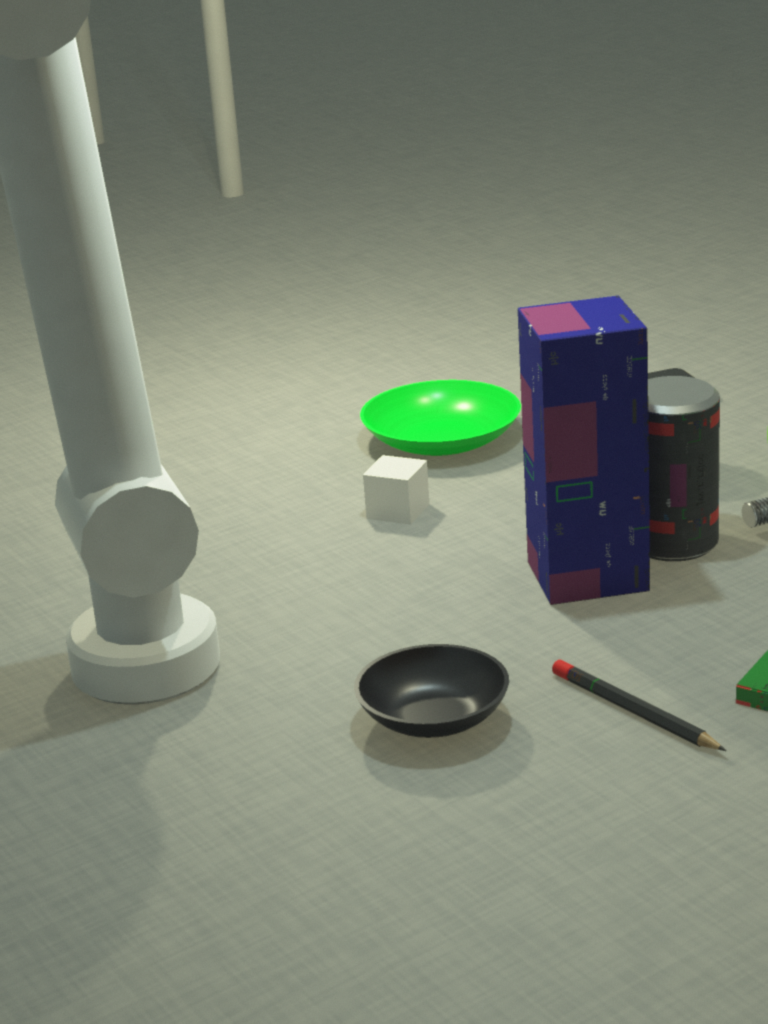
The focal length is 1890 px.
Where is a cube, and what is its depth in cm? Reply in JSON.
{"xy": [396, 489], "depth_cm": 145.3}
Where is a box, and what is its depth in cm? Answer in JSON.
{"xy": [585, 448], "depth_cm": 128.1}
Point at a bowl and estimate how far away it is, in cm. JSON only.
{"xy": [440, 416], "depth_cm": 163.9}
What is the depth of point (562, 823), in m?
1.090
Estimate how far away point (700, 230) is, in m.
2.085
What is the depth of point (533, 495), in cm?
133.5
